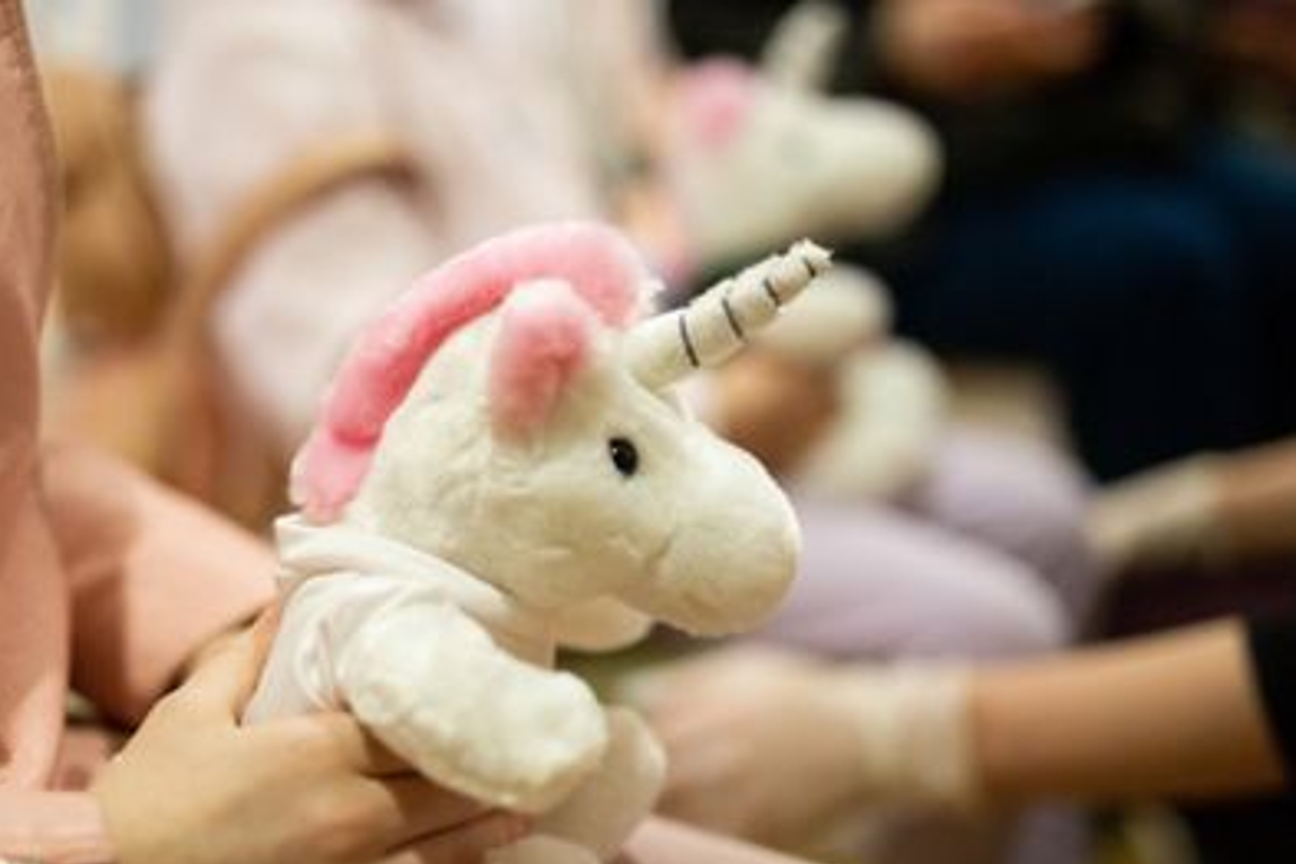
Could you tell me the width of the unicorn's front leg at column 469, row 707 (m)? Just the number.
0.041
Which one is less deep in the scene, the unicorn's front leg at column 469, row 707 or the jacket sleeve at column 143, row 578?
unicorn's front leg
